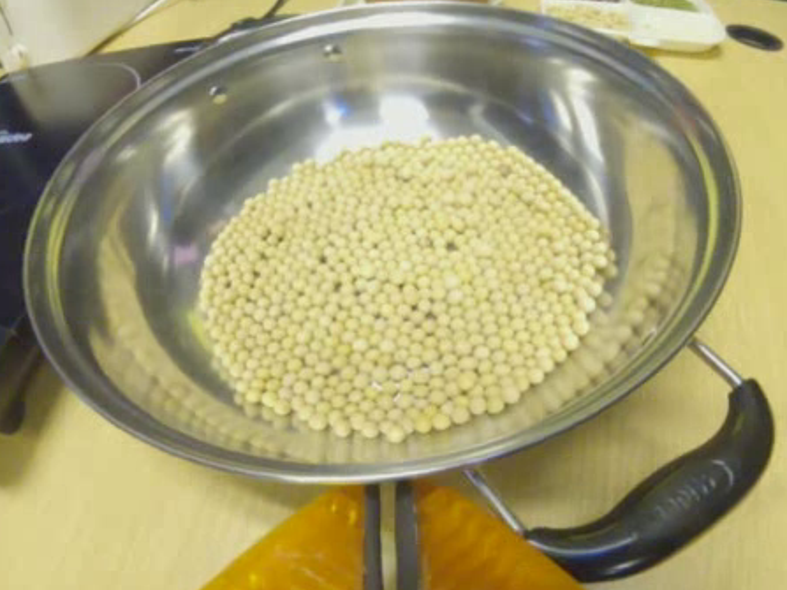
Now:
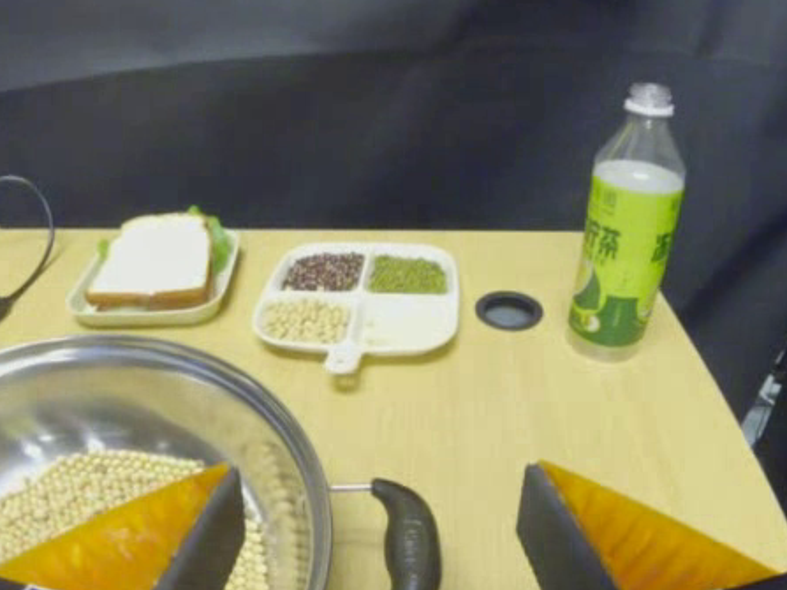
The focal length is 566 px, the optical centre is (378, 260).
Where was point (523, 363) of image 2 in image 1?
[780, 71]
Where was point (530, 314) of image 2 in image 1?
[772, 44]
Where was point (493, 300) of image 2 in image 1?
[738, 29]
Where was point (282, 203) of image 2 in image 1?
out of view
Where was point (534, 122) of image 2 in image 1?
out of view
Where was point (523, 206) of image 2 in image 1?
out of view
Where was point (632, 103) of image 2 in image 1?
out of view
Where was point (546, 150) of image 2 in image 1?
out of view
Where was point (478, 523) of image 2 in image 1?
out of view
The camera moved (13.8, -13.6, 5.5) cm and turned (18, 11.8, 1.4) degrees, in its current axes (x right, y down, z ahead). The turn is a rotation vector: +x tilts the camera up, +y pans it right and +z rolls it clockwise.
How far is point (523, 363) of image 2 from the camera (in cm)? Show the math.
Match in image 1: (780, 71)
Lens distortion: too large to triangulate
Depth by eye ≈ 39.3 cm
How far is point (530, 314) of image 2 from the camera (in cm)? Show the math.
Match in image 1: (772, 44)
Lens distortion: too large to triangulate
Depth by eye ≈ 44.8 cm
